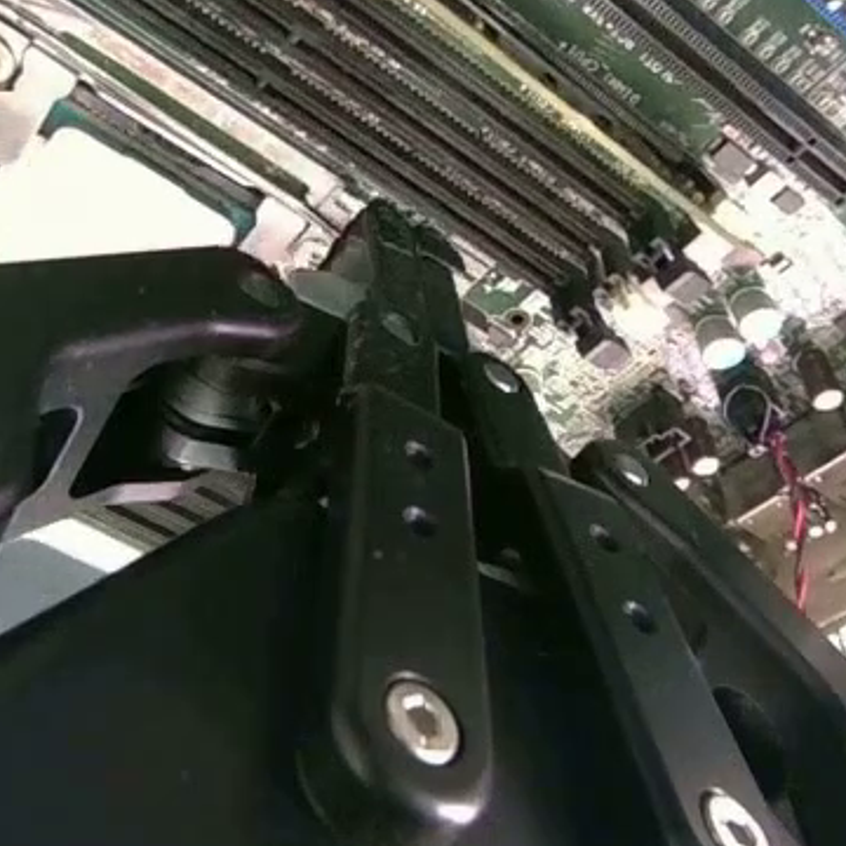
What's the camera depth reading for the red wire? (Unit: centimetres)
18.1 centimeters.
